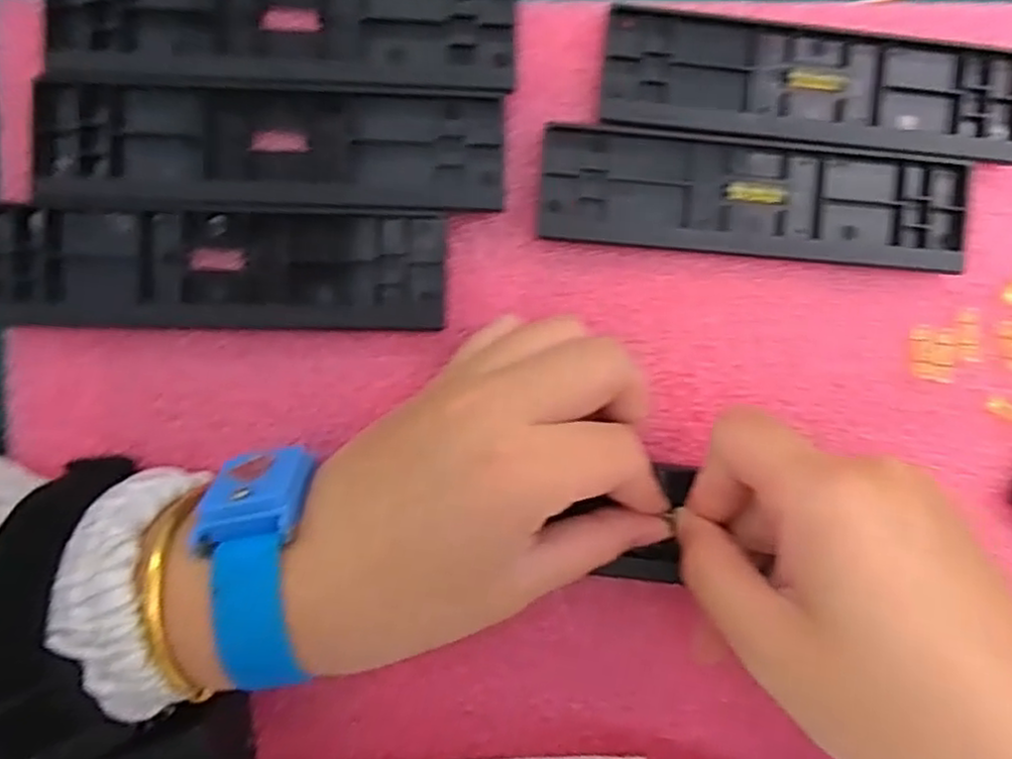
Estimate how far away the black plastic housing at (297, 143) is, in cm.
25.4
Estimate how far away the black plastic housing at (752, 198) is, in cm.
26.5
